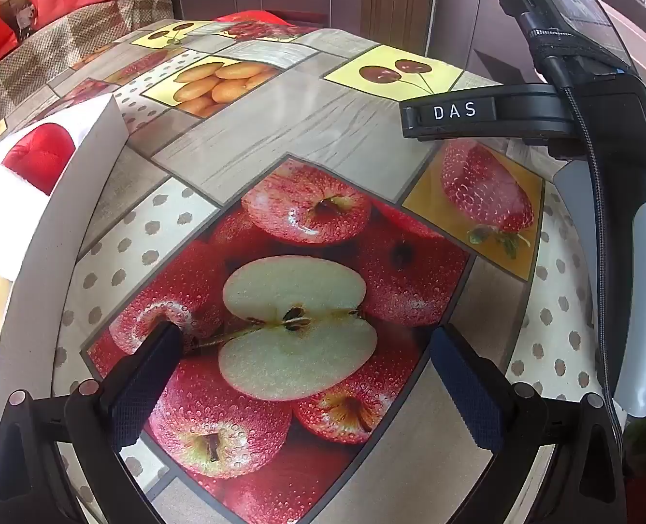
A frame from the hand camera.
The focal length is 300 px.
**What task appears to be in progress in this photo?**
Unclear; no manipulation is evident.

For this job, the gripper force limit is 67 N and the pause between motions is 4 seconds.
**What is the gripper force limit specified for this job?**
The gripper force limit is 67 N.

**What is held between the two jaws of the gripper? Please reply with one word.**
Nothing

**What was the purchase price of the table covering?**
The photo cannot show that.

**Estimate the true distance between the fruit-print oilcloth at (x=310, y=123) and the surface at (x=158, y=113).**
~13.9 cm

